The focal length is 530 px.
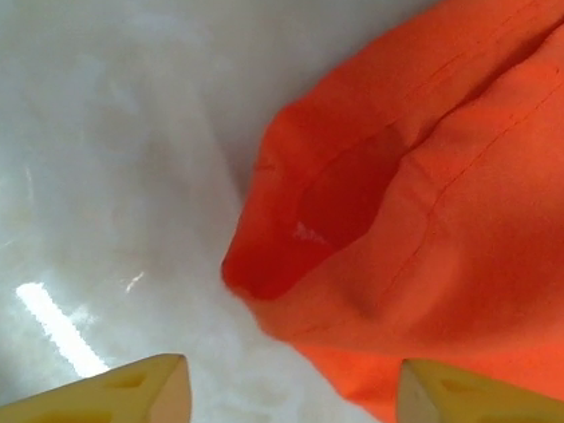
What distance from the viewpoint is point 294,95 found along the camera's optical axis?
0.421 ft

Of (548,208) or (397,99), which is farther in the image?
(548,208)

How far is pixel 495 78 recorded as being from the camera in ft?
0.45

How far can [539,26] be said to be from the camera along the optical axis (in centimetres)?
13.5

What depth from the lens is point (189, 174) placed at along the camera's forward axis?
5.01 inches

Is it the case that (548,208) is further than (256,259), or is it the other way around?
(548,208)

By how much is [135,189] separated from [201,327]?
4.0 cm

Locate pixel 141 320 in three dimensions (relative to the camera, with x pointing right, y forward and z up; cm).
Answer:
(-3.5, 13.4, -2.7)

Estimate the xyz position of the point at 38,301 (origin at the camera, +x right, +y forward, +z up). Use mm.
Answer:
(-58, 126, -21)

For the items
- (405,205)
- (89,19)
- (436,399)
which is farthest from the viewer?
(405,205)

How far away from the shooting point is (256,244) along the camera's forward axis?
0.427 ft

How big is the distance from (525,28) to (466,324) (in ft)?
0.27

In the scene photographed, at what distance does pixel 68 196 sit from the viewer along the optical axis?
0.12 meters

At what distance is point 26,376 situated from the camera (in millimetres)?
131

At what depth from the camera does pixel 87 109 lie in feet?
0.39

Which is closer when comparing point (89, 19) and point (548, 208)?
point (89, 19)

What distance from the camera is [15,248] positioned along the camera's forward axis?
122 mm

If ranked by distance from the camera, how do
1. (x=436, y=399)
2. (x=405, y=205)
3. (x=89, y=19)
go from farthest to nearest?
(x=405, y=205)
(x=89, y=19)
(x=436, y=399)

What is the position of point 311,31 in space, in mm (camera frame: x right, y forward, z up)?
(7, 125, 43)

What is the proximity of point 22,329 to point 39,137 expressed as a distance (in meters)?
0.05

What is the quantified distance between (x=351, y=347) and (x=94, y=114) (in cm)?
8.4

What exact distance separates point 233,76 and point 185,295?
0.183 ft

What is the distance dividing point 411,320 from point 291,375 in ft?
0.12
